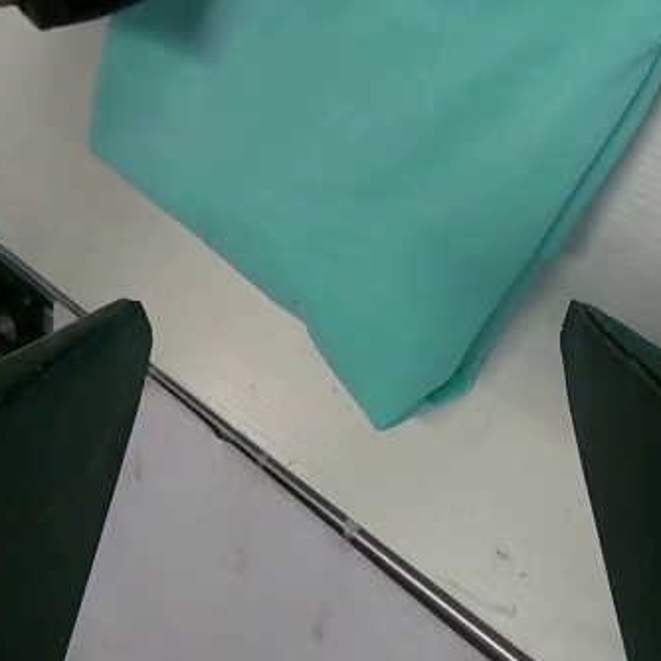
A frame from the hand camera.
### How far must you still advance to be level with the metal rail at pixel (347, 529)? Give it in inches. Just the number.
2.2

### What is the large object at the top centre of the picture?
It is a folded teal-green piece of cloth.

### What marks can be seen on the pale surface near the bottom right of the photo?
There are a few small, dark scuffs or scratches on it.

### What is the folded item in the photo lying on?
It is lying on a pale, whitish flat surface.

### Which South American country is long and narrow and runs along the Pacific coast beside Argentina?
The country is Chile.

### Q: lateral offset of the metal rail at pixel (347, 529) from the end effector's fingertips. Give it in inches. Just the number. Use signs: + is right.
-0.6

